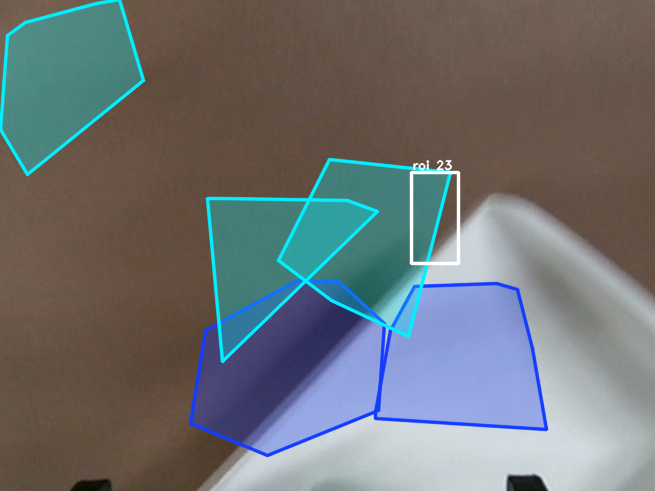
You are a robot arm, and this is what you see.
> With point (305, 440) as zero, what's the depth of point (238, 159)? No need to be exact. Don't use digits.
seven centimetres
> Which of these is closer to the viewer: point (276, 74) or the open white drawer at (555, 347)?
the open white drawer at (555, 347)
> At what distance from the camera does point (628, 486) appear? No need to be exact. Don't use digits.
twenty-five centimetres
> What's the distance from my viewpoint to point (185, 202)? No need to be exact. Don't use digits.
thirty-one centimetres
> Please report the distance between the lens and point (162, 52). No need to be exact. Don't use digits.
thirty centimetres
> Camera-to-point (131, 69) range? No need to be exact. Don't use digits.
thirty centimetres
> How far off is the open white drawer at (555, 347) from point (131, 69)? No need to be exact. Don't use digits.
twenty-two centimetres
